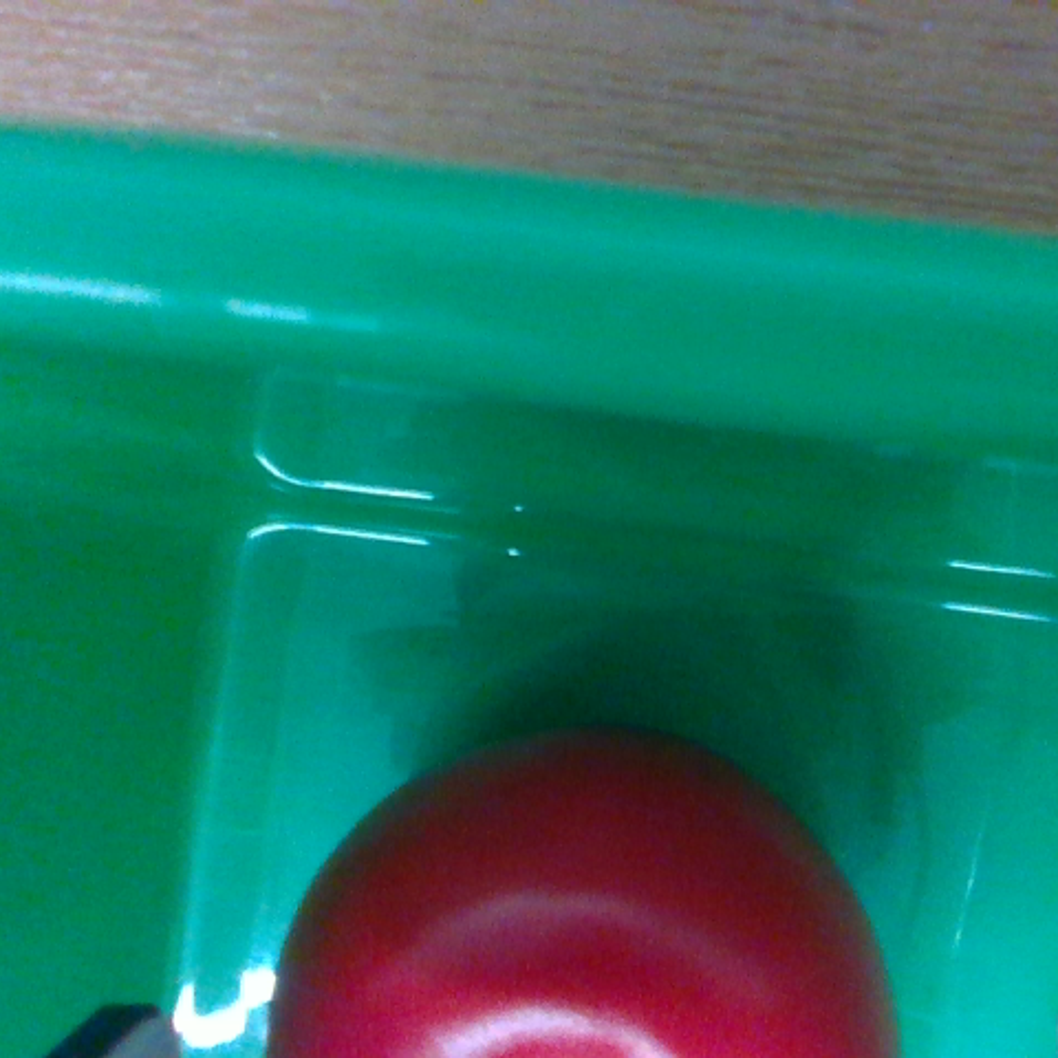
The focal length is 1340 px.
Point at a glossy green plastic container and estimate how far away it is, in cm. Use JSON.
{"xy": [338, 472], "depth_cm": 20.1}
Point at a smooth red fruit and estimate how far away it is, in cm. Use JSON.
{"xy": [587, 893], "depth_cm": 14.3}
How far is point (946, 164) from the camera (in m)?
0.200
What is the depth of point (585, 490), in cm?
20.1
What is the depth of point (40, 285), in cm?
7.6
